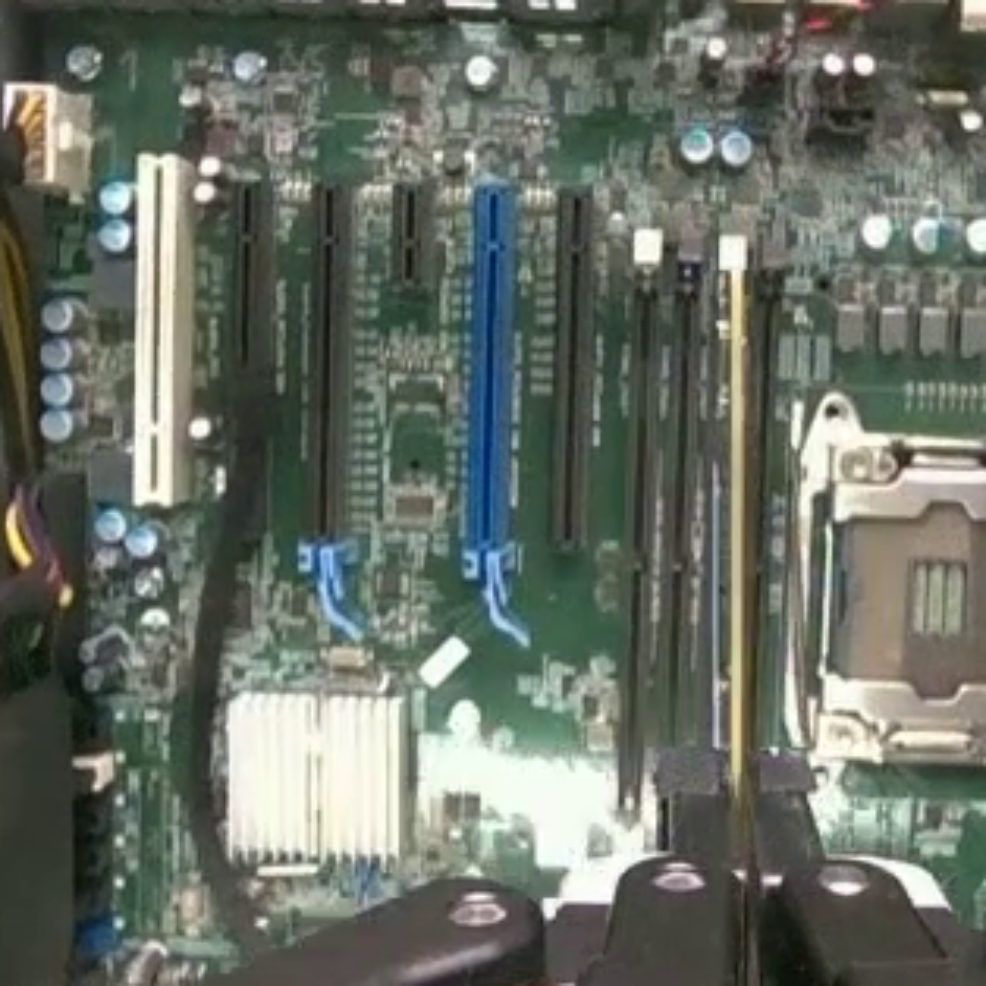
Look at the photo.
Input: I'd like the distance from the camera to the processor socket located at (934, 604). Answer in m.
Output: about 0.321 m
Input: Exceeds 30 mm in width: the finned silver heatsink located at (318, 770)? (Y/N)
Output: Y
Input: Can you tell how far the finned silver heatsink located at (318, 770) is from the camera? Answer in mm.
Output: about 319 mm
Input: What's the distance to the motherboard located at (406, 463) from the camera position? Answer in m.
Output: about 0.321 m
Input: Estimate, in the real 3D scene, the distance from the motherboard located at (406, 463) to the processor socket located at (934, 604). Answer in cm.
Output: about 14.1 cm
